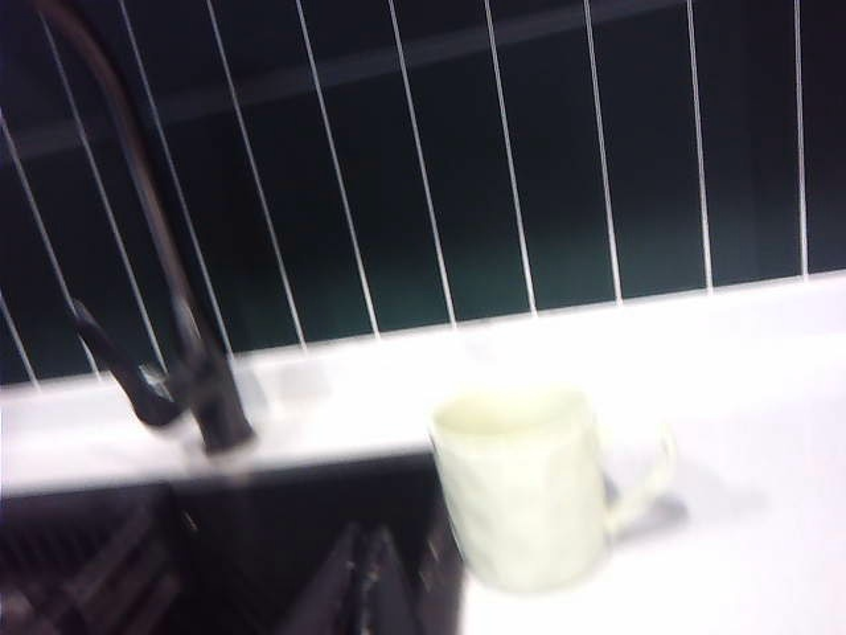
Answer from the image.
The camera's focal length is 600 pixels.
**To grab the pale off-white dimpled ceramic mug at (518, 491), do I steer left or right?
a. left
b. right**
b.

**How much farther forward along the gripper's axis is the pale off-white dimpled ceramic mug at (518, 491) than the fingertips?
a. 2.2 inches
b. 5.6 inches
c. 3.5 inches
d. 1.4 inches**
b.

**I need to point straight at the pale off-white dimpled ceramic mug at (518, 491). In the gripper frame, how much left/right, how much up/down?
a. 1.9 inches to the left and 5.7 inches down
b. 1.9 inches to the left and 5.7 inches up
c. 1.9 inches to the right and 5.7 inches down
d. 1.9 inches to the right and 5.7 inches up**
c.

